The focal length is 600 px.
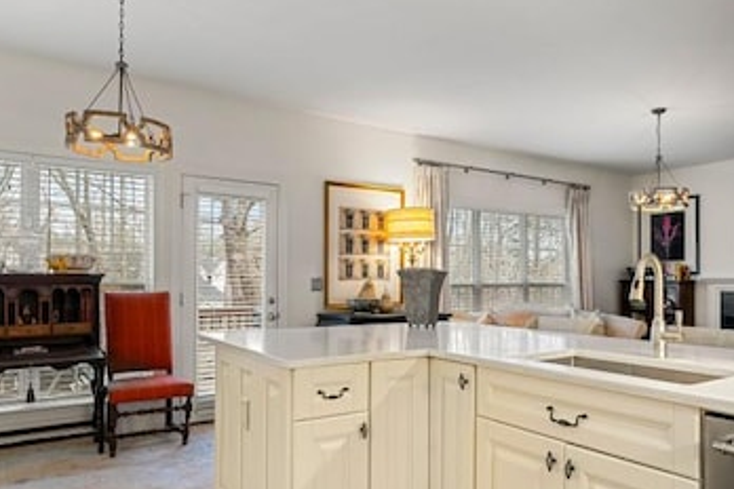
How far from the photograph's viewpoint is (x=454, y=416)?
2.15 metres

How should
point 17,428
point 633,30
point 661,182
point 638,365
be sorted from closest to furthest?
point 638,365
point 633,30
point 17,428
point 661,182

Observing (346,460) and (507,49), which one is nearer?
(346,460)

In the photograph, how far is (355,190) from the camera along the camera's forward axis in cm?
563

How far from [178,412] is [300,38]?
9.76ft

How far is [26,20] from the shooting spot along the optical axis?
12.0ft

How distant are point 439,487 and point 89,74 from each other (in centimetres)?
374

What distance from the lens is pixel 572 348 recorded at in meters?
2.21

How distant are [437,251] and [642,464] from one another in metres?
4.63

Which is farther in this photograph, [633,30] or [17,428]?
[17,428]

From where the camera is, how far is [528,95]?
4745mm

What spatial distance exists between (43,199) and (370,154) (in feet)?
8.83

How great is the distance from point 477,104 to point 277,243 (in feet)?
6.73

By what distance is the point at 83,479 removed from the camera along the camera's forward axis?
3.51m

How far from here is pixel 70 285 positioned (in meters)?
4.16

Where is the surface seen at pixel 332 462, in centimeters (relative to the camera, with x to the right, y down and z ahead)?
(-11, 76, 208)

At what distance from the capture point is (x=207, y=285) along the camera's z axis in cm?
494

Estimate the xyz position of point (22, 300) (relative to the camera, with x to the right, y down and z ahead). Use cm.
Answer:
(-218, 37, 407)

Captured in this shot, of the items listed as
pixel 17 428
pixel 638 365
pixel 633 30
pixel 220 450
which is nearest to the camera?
pixel 638 365

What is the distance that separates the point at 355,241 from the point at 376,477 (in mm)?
3586

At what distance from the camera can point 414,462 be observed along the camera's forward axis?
2.24 m

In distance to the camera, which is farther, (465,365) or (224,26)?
(224,26)

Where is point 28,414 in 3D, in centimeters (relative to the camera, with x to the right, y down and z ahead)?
(-227, 116, 428)
